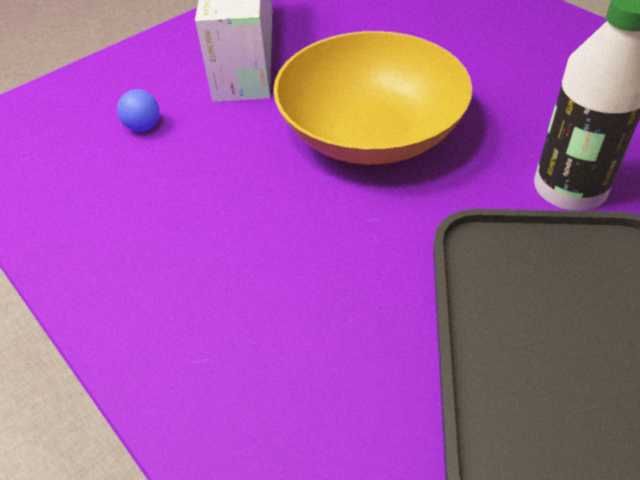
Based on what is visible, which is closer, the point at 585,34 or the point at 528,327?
the point at 528,327

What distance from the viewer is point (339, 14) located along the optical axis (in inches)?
29.53

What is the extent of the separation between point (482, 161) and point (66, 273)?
0.369 m

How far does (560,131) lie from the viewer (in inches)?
19.17

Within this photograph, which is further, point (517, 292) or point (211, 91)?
point (211, 91)

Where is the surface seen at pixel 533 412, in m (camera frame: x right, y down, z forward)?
(0.138, 0.111, 0.408)

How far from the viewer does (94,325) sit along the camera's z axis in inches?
18.60

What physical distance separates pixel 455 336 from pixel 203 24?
361mm

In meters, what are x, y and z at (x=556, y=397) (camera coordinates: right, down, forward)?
(0.155, 0.103, 0.414)

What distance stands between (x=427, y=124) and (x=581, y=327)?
0.240 metres

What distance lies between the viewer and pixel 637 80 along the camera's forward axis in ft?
1.429

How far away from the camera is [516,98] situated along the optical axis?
629 millimetres

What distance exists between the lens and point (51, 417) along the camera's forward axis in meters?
1.375

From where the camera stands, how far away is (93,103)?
0.656 m

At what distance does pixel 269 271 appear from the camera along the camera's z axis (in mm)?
499

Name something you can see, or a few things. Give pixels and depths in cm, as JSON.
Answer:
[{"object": "ball", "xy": [138, 110], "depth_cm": 59.2}]

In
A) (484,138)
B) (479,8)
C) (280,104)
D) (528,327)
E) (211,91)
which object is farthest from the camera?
(479,8)

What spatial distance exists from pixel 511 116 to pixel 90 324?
1.391 ft
